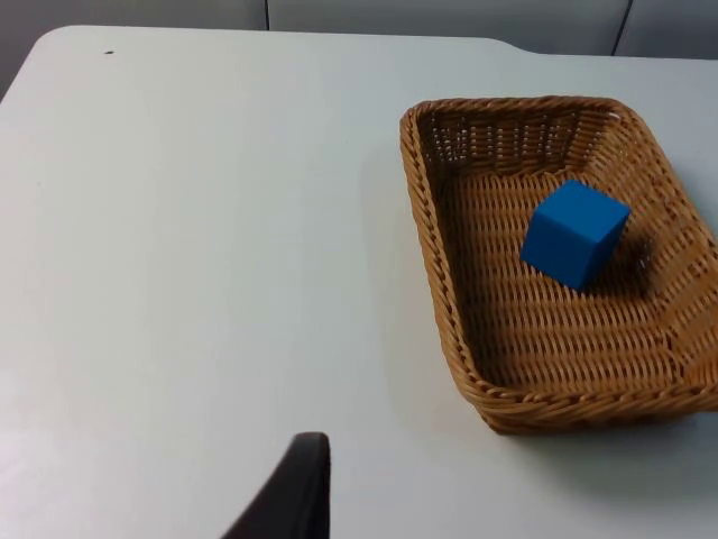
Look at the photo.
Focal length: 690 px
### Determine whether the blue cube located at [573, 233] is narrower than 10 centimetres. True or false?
true

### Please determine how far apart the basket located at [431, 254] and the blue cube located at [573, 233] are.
about 10.2 centimetres

